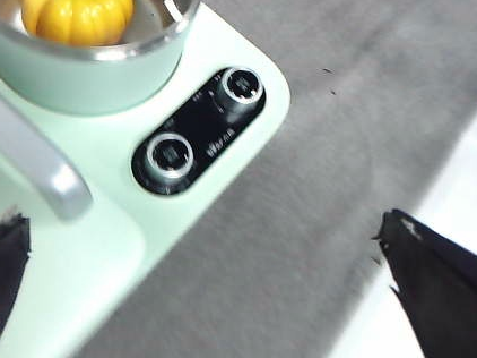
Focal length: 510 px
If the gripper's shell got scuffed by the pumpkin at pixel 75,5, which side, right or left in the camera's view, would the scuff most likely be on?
Left
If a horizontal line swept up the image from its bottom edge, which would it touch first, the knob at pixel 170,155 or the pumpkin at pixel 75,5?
The knob
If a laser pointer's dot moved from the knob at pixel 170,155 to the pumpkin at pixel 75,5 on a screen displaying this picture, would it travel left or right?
Left
